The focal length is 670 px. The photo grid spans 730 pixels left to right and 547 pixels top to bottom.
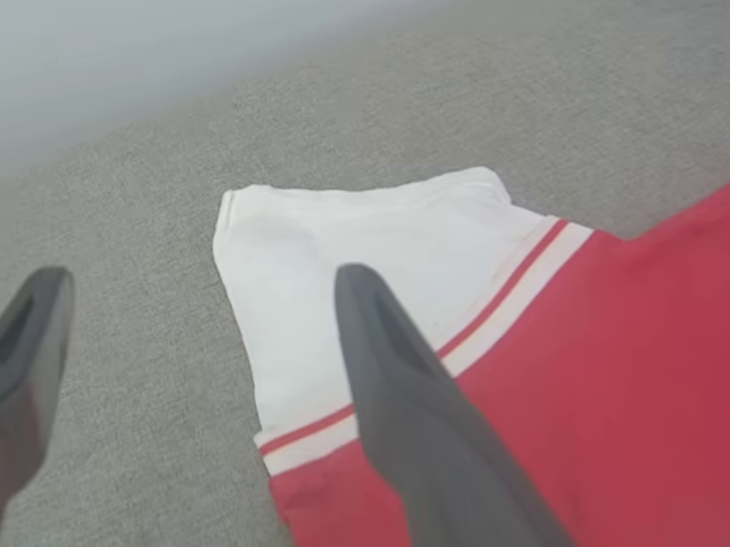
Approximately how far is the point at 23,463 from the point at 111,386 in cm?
20.3

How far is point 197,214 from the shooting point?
328 millimetres

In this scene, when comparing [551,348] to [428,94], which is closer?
[551,348]

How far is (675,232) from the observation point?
0.323 meters

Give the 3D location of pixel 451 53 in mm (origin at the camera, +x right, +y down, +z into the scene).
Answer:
(52, -135, 412)

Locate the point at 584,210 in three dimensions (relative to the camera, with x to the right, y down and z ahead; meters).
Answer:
(0.100, -0.030, 0.330)

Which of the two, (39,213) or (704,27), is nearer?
(39,213)

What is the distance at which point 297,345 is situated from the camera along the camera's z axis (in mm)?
282

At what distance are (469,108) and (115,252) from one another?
0.676 ft

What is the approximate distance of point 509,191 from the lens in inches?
13.24

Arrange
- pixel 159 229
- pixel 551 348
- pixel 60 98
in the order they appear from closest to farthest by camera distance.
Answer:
pixel 551 348 < pixel 159 229 < pixel 60 98

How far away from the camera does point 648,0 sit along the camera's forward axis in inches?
17.27

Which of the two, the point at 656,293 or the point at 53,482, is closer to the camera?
the point at 53,482

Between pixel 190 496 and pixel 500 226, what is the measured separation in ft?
0.599

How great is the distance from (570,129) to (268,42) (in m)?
0.288

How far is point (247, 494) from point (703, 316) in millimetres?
199

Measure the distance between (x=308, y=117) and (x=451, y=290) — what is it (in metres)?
0.141

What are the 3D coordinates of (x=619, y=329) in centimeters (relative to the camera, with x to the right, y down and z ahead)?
(10.1, 2.2, 29.3)

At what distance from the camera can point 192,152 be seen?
36.0 cm

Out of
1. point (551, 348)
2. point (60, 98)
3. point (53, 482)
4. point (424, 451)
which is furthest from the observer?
point (60, 98)

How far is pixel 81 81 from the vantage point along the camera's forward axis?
479 mm

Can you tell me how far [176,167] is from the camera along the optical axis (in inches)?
13.90

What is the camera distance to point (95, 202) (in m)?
0.337
